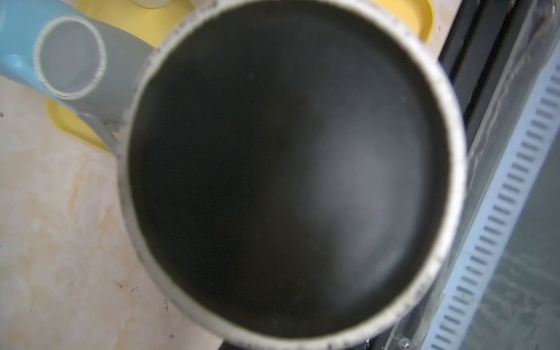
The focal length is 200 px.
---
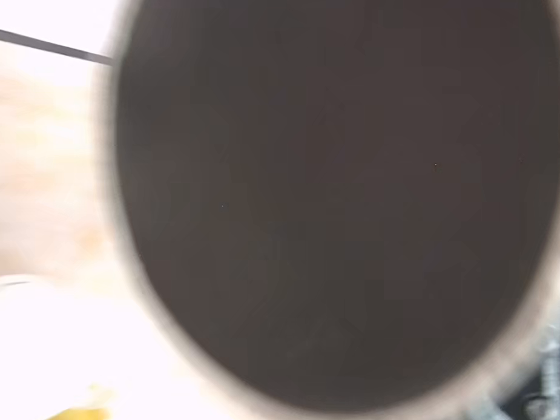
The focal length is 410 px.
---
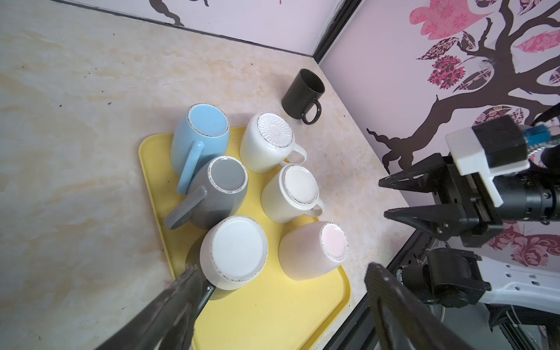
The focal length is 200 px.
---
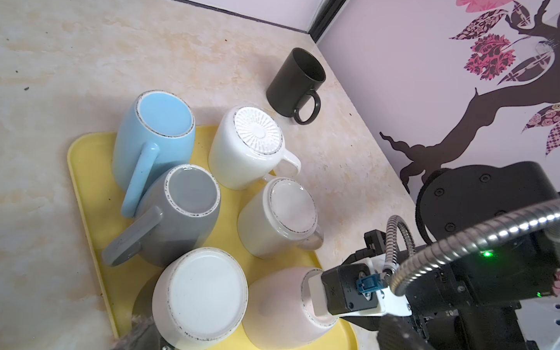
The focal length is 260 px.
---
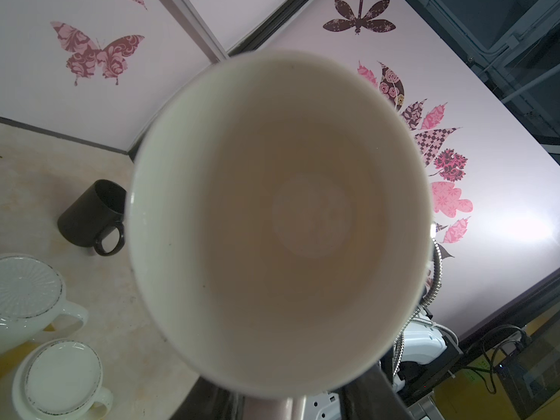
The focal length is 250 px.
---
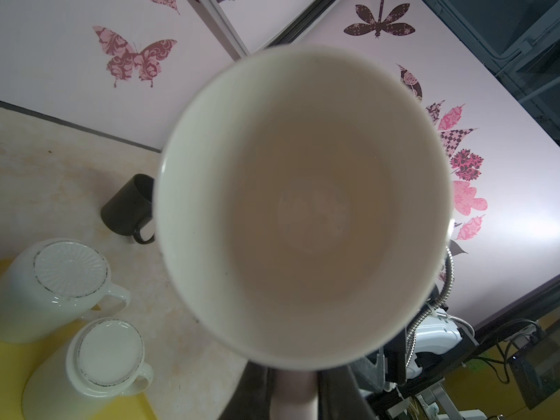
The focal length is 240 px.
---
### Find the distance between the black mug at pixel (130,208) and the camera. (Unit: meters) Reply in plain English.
The estimated depth of the black mug at pixel (130,208) from the camera is 0.475 m.

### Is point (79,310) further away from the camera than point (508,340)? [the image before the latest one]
Nope

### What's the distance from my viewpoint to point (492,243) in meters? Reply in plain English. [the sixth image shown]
Measured from the camera, point (492,243) is 0.631 m away.

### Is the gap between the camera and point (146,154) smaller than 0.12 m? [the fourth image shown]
Nope

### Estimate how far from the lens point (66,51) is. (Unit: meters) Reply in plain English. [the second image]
Measured from the camera, point (66,51) is 0.620 m away.

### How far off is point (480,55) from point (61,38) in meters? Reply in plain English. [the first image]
The distance from point (61,38) to point (480,55) is 0.366 m.

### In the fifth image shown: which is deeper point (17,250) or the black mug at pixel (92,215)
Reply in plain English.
Looking at point (17,250) and the black mug at pixel (92,215), the one further back is the black mug at pixel (92,215).

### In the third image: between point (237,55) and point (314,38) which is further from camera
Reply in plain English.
Out of point (237,55) and point (314,38), the one further from the camera is point (314,38).

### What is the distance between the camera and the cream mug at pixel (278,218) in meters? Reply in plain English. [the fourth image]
The picture puts the cream mug at pixel (278,218) at a depth of 0.304 m.

